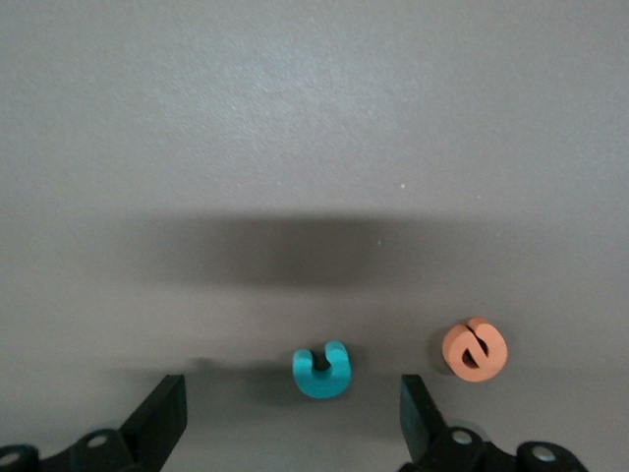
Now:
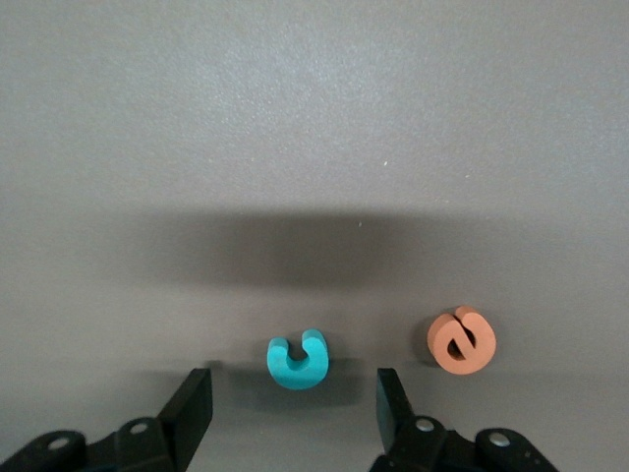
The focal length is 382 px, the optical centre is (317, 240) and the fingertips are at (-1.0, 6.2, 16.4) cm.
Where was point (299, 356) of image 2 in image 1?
[323, 366]
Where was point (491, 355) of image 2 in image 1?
[503, 363]
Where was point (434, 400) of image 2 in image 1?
[452, 406]
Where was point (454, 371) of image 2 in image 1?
[469, 378]
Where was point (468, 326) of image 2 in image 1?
[481, 337]
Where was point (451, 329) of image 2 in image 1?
[465, 340]
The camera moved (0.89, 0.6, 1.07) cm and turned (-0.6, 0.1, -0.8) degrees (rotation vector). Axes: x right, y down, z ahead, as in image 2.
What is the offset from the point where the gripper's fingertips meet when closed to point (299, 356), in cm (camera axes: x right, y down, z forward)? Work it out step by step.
Same point in image 1: (323, 366)
Lens distortion: small
Without the rotation = (323, 366) rotated by (0.6, -0.1, 0.8) degrees = (321, 362)
Disparity in x = 321 - 299 = 22 px
Pixels from centre = 321 - 317 = 4 px
Depth = (focal length * move right - pixels from centre * move ahead) / disparity = (382 * 0.89 - 4 * 1.07) / 22 = (339.98 - 4.28) / 22 = 335.7 / 22 = 15.3 cm
Right of the camera = (x - centre x) * depth / focal length = (299 - 317) * 15.3 / 382 = -0.7 cm
Down from the camera = (y - centre y) * depth / focal length = (356 - 240) * 15.3 / 382 = 4.6 cm
Offset = (right, down, depth) - fingertips = (-0.7, 4.6, 15.3) - (-1.0, 6.2, 16.4) = (0.3, -1.6, -1.1) cm
Between the fingers? maybe
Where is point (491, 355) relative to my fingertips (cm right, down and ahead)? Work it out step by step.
Same point in image 1: (503, 363)
Lens distortion: small
Without the rotation = (503, 363) rotated by (0.6, -0.1, 0.8) degrees = (500, 361)
Disparity in x = 500 - 491 = 9 px, too small to triangulate
Estimated depth: about 15.2 cm
Right of the camera = (x - centre x) * depth / focal length = (491 - 317) * 15.2 / 382 = 6.9 cm
Down from the camera = (y - centre y) * depth / focal length = (355 - 240) * 15.2 / 382 = 4.6 cm
Offset = (right, down, depth) - fingertips = (6.9, 4.6, 15.2) - (-1.0, 6.2, 16.4) = (7.9, -1.6, -1.2) cm
Between the fingers? no
